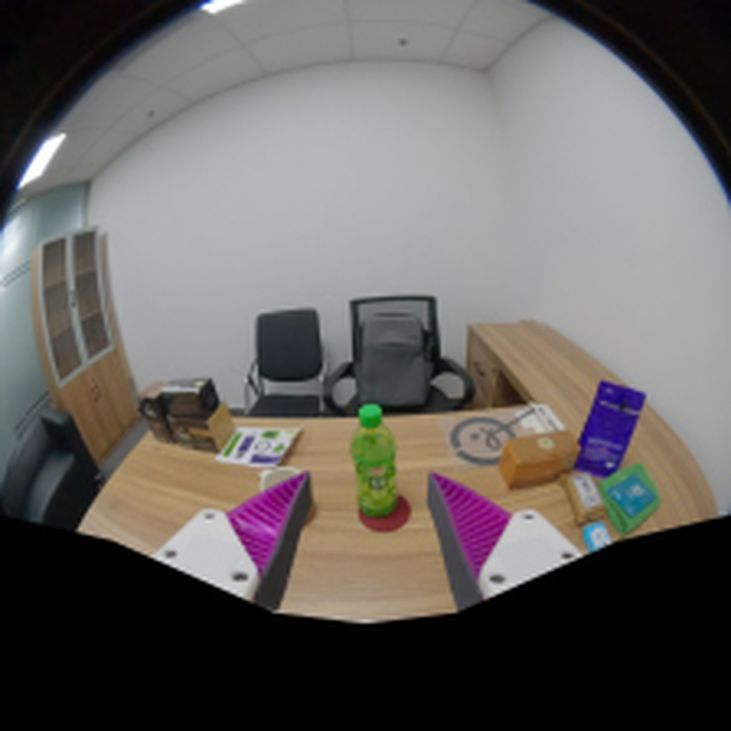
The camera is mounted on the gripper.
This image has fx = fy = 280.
Query: Is distance camera to the bottle at (376, 465) smaller than 470 millimeters?
Result: Yep
Query: Next, the distance between the plate at (484, 435) and the box at (184, 412).
Result: About 689 millimeters
Query: Report the depth value at the spot at pixel (292, 406).
Result: About 1505 millimeters
Query: For the plate at (484, 435) and the spot at pixel (259, 243), whose distance to the camera is larger?
Result: The spot at pixel (259, 243)
Query: So how far away from us is the box at (184, 412) in this picture?
Result: About 553 millimeters
